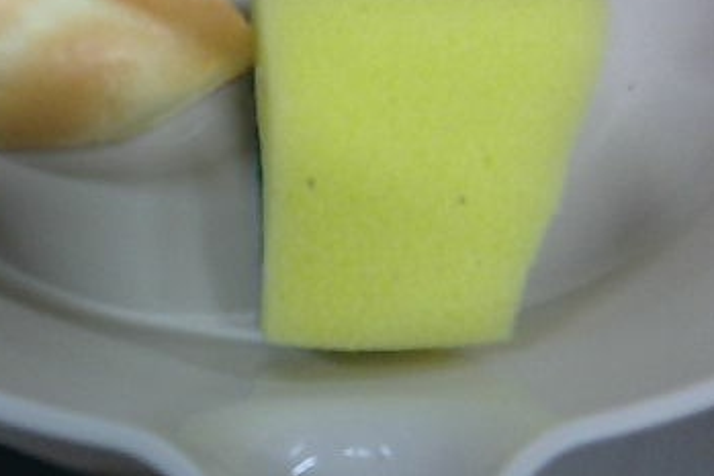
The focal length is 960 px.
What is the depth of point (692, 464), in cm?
34.7
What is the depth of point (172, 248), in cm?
17.3
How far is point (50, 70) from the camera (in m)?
0.147
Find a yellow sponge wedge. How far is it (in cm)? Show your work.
Position in the image: (424, 84)
Edges: (262, 154), (569, 154)
Apparent span = 569 - 262 = 307 px
Actual span ≈ 4.6 cm
Distance = focal length × actual span / apparent span = 960 × 4.6 / 307 = 14.4 cm
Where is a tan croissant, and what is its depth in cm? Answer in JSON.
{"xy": [5, 37], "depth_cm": 14.6}
